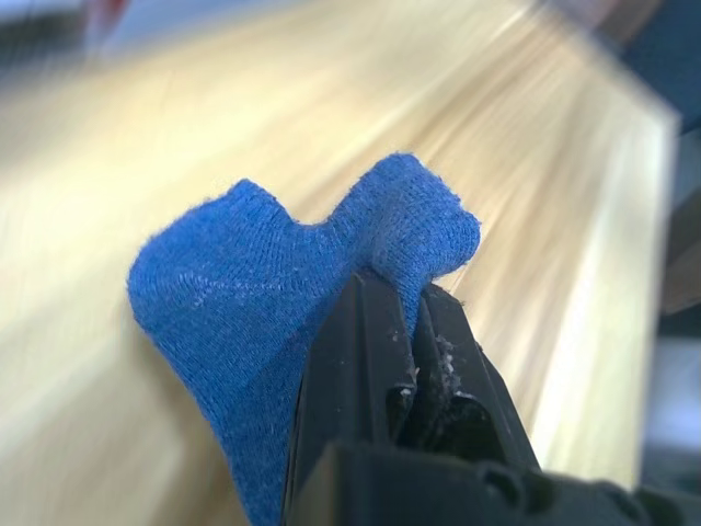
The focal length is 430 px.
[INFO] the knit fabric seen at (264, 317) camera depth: 10.4 cm.
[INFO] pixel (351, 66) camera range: 24.0 cm.
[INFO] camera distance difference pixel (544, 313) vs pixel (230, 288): 7.4 cm.
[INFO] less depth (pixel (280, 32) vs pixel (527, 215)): Pixel (527, 215).
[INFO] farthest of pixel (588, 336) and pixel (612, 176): Pixel (612, 176).
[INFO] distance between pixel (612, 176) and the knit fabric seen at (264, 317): 23.8 cm.
